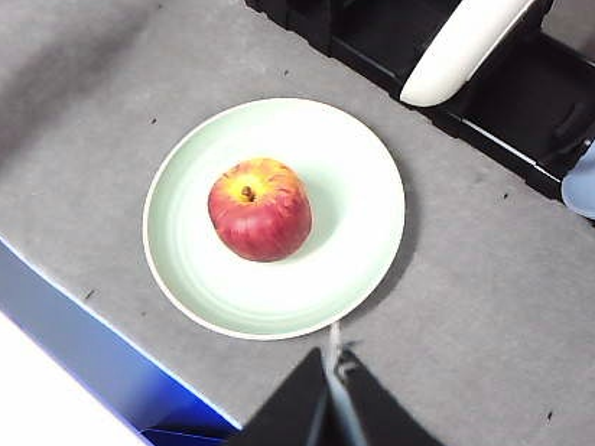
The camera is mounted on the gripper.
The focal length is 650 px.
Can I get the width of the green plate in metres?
Roughly 0.198 metres.
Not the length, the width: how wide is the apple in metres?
Roughly 0.069 metres.
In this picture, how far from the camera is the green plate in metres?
Roughly 0.483 metres.
